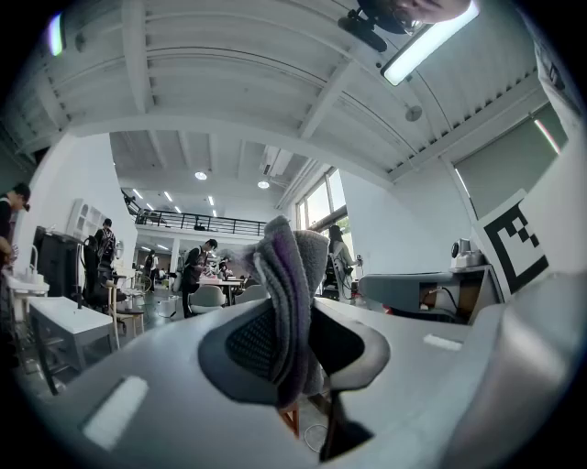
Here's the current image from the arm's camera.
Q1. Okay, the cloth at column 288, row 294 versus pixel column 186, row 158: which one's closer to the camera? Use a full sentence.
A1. Of the cloth at column 288, row 294 and pixel column 186, row 158, the shallower in depth is the cloth at column 288, row 294.

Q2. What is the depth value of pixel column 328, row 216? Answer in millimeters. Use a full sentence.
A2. Pixel column 328, row 216 is at a depth of 4656 millimeters.

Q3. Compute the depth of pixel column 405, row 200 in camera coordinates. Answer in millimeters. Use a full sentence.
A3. The range from the camera to pixel column 405, row 200 is 2127 millimeters.

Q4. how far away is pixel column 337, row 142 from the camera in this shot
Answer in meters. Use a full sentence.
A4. The distance from the camera to pixel column 337, row 142 is 1.750 meters.

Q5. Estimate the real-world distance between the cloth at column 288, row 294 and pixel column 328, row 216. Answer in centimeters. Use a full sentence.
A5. The estimated distance from pixel column 328, row 216 to the cloth at column 288, row 294 is 477.7 centimeters.

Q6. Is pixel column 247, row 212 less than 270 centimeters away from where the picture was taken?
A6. no

